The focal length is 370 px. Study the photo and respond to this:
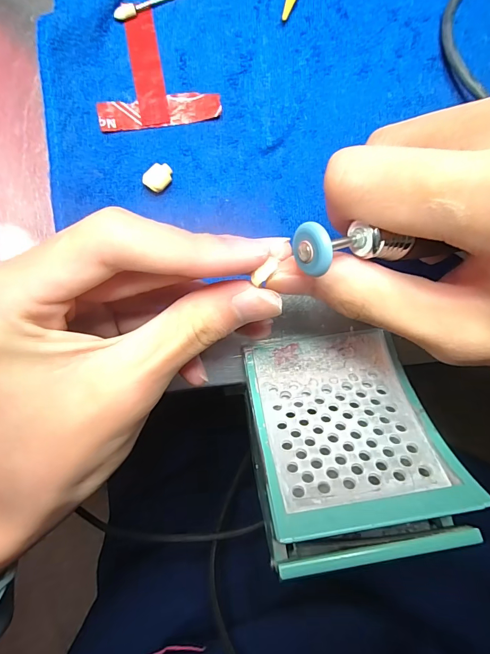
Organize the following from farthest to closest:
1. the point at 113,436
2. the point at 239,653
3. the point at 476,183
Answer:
1. the point at 239,653
2. the point at 113,436
3. the point at 476,183

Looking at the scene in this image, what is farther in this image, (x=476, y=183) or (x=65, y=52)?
(x=65, y=52)

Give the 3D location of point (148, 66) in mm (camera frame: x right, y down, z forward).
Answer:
(-46, -126, 176)

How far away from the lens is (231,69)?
0.180 meters

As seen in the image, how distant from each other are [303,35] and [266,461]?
202mm

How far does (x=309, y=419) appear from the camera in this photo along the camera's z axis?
167mm

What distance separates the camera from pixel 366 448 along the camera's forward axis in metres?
0.155

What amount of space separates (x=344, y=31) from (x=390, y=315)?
160 millimetres

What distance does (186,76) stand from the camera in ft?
0.586

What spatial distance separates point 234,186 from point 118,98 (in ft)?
0.227

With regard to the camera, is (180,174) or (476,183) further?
(180,174)

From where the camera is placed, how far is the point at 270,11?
18.0cm

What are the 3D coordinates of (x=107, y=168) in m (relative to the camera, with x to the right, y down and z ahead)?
(-0.067, -0.078, 0.179)

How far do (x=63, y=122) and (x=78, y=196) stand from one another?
3.5 centimetres

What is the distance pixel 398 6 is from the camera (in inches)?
7.28

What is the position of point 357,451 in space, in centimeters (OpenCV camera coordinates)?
(4.6, 5.1, 15.3)

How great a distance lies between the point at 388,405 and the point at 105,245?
0.450 feet

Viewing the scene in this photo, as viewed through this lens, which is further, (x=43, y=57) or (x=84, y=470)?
(x=43, y=57)

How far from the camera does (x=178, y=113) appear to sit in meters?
0.178

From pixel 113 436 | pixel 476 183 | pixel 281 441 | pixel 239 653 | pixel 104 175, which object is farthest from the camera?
pixel 239 653

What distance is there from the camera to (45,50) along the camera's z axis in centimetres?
16.5

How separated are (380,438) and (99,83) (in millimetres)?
209

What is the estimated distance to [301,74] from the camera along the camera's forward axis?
18.2 centimetres
